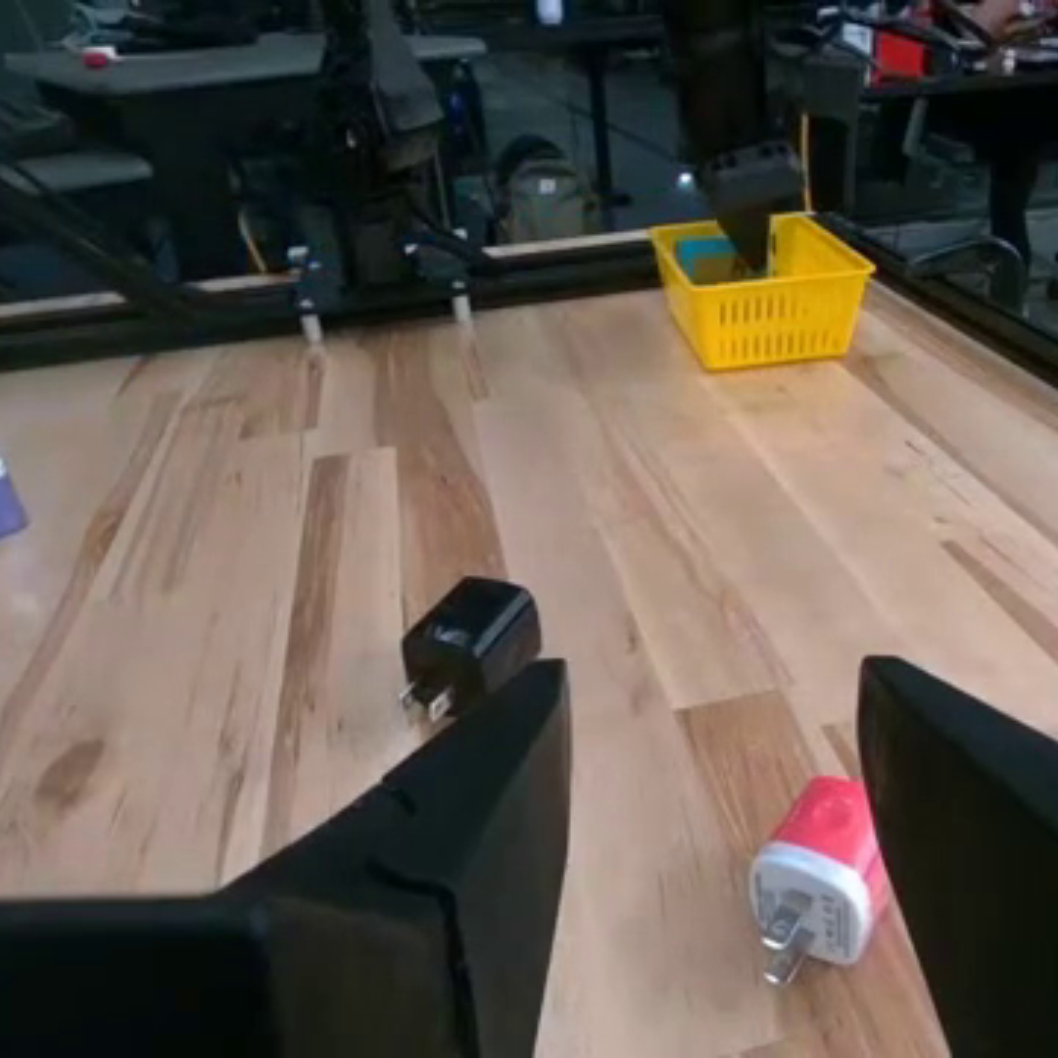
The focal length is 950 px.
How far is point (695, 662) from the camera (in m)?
0.347
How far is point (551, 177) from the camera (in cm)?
374.9
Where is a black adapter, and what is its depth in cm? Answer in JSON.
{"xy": [468, 645], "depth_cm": 30.9}
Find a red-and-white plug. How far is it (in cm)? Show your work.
Pixel: (815, 880)
Edge pixels: (801, 799), (833, 963)
Span in pixels = sqrt((833 - 801)^2 + (963 - 799)^2) = 167 px
True span: about 3.9 cm
Depth = focal length * true span / span in pixels = 950 * 3.9 / 167 = 22.2 cm
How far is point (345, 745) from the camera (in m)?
0.319
